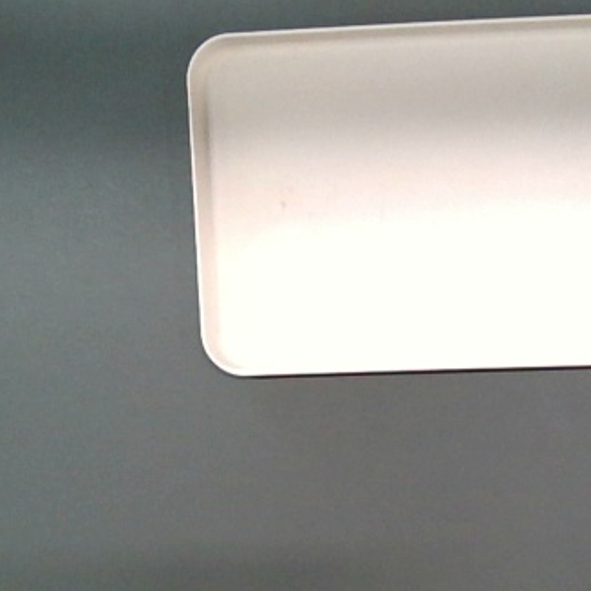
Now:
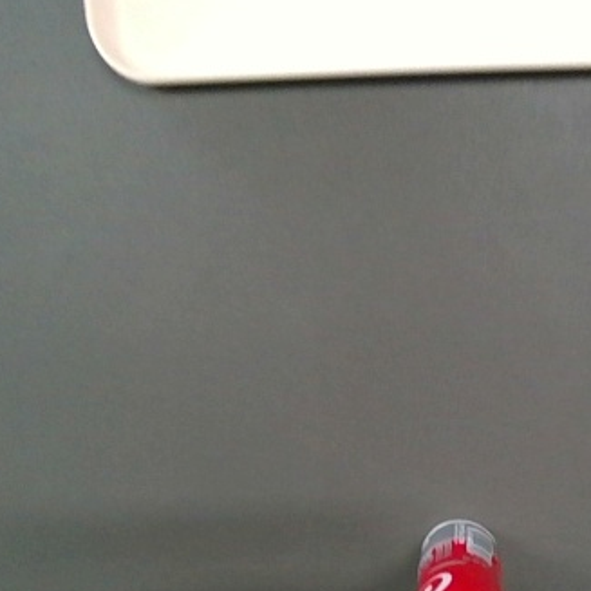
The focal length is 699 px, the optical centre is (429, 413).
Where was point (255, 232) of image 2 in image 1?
[317, 478]
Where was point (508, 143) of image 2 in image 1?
[503, 417]
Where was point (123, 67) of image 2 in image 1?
[225, 366]
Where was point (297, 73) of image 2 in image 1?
[349, 369]
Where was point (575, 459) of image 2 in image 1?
out of view
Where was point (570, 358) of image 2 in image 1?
[551, 570]
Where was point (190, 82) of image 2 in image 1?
[273, 375]
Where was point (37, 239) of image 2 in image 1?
[156, 482]
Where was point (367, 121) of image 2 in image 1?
[400, 402]
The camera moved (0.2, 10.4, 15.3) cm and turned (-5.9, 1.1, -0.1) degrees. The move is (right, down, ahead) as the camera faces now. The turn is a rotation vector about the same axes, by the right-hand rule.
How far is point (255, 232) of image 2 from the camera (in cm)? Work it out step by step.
Match in image 1: (317, 478)
Lens distortion: small
Corrected for the turn = (317, 478) rotated by (5.9, -1.1, 0.1) degrees = (304, 406)
Parallax in y = 406 - 232 = 174 px
Pixels from centre = 406 - 413 = -7 px
Depth = (focal length * move down - pixels from centre * move ahead) / parallax = (699 * 10.4 - (-7) * 15.3) / 174 = (7269.6 - (-107.1)) / 174 = 7376.7 / 174 = 42.4 cm
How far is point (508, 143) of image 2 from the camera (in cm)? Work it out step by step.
Match in image 1: (503, 417)
Lens distortion: small
Corrected for the turn = (503, 417) rotated by (5.9, -1.1, 0.1) degrees = (490, 345)
Parallax in y = 345 - 143 = 202 px
Pixels from centre = 345 - 413 = -68 px
Depth = (focal length * move down - pixels from centre * move ahead) / parallax = (699 * 10.4 - (-68) * 15.3) / 202 = (7269.6 - (-1040.4)) / 202 = 8310 / 202 = 41.1 cm
